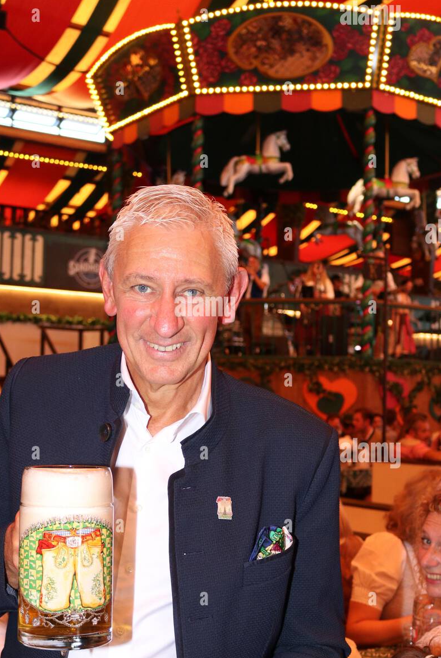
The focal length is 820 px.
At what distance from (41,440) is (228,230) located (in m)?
0.44

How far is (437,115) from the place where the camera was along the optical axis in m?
8.32

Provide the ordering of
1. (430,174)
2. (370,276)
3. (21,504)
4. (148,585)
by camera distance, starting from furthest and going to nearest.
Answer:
1. (430,174)
2. (370,276)
3. (148,585)
4. (21,504)

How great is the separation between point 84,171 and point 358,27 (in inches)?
371

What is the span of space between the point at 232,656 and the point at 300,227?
36.0 ft

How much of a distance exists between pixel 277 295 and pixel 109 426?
9.84 m

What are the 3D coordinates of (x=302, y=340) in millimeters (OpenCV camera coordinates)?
(884, 128, 8893)

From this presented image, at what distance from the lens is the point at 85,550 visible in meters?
0.95

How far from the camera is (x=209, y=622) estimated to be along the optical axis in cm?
118

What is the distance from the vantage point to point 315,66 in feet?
25.4

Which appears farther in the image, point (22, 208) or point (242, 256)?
point (22, 208)

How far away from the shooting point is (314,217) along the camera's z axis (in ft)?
36.1

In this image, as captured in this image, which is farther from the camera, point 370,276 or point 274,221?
point 274,221

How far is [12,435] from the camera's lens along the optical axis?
1278 mm

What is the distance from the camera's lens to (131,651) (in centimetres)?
119

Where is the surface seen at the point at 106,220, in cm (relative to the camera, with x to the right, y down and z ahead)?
(-206, -197, 1479)

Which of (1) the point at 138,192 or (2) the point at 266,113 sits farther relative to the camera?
(2) the point at 266,113

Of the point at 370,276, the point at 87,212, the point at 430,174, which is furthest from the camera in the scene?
the point at 87,212

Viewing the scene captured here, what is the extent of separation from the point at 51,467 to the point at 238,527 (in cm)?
39

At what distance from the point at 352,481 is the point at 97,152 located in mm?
11421

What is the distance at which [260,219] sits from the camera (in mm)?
10818

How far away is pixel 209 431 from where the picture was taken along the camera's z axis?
4.22 ft

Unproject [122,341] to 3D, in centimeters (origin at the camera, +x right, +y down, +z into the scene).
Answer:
(-15, 2, 127)
